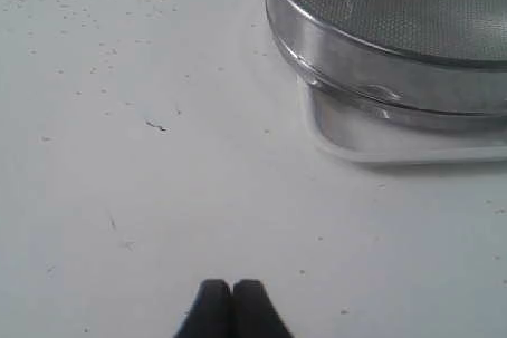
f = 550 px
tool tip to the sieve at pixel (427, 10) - 0.30 meters
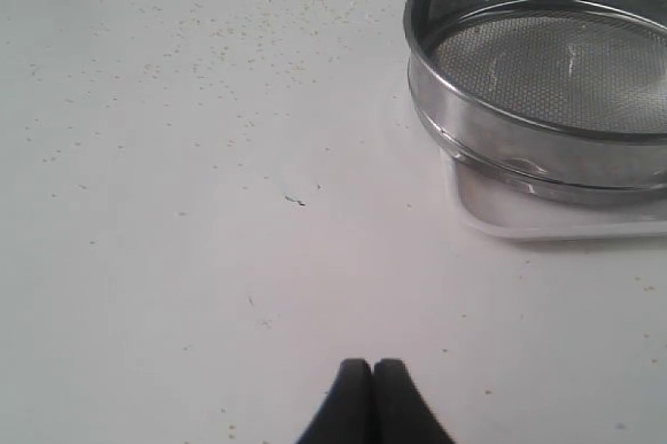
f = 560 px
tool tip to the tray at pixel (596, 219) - 0.22 meters
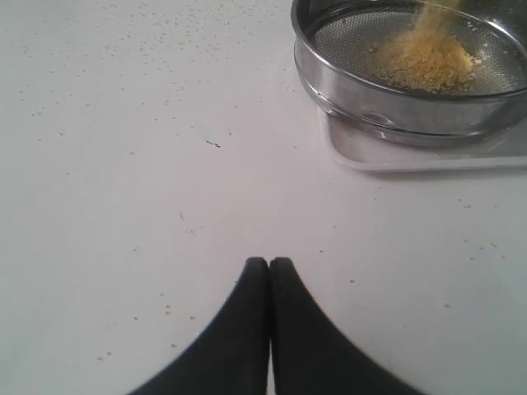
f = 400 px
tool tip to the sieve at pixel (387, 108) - 0.19 meters
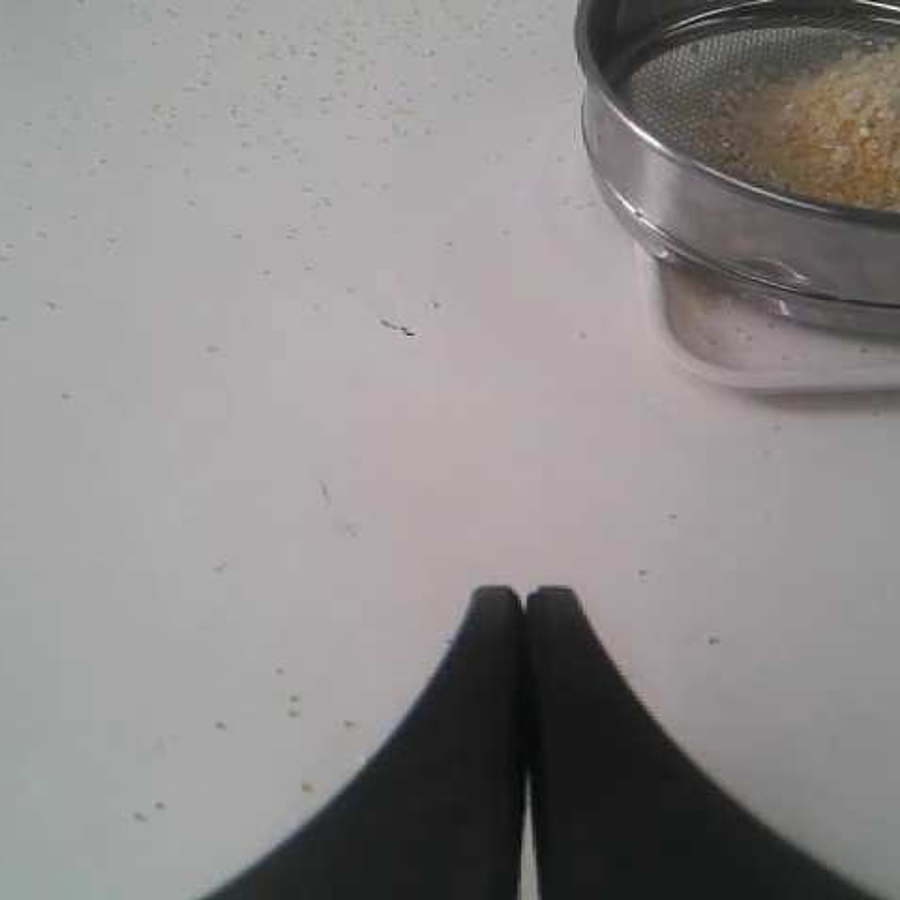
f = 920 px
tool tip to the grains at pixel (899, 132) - 0.27 meters
